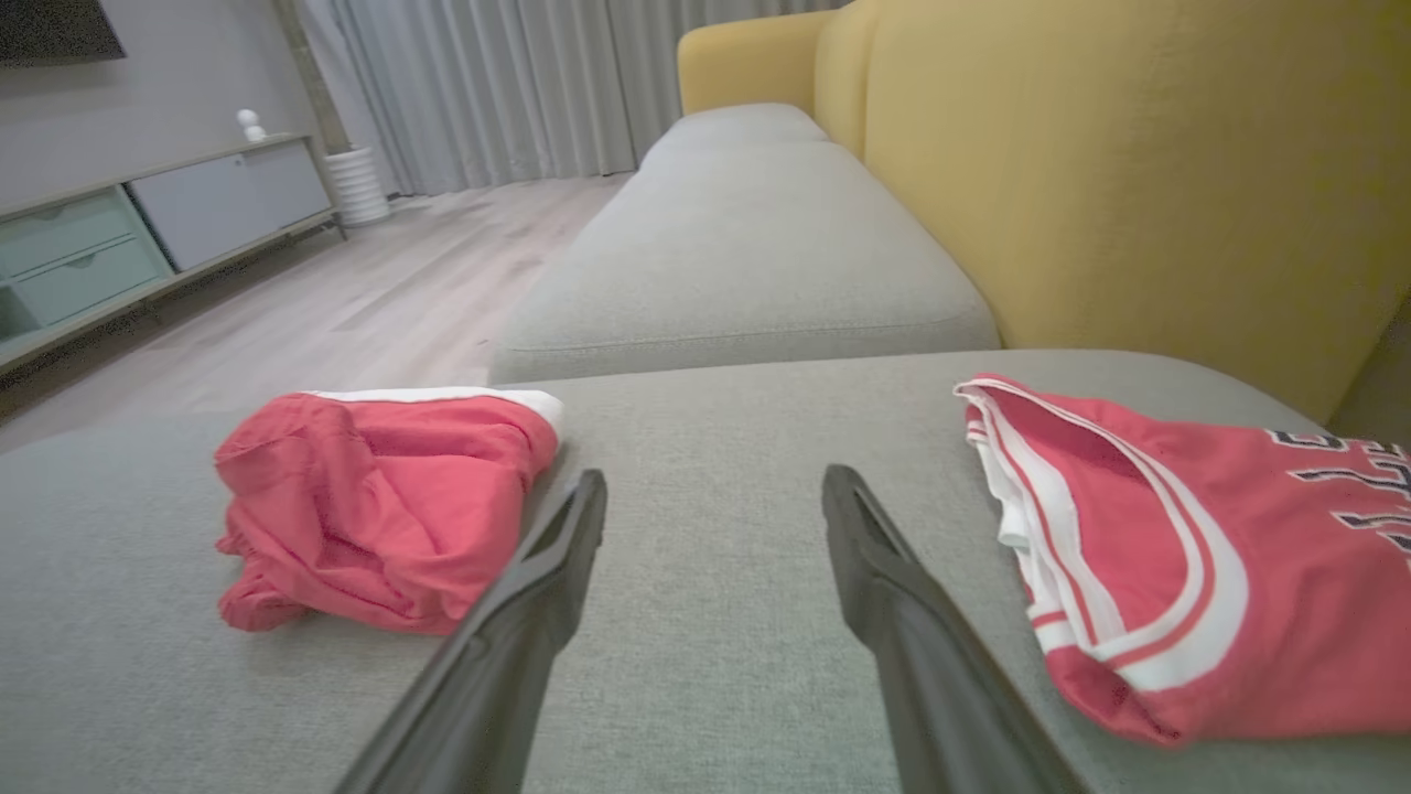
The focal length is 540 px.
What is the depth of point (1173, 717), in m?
0.140
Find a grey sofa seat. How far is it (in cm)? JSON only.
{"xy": [712, 690], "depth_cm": 19.5}
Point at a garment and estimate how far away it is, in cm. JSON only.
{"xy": [379, 478], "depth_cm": 23.6}
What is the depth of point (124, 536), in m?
0.306
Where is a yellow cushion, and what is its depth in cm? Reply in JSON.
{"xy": [1143, 152], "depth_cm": 40.5}
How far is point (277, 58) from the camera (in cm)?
262.4
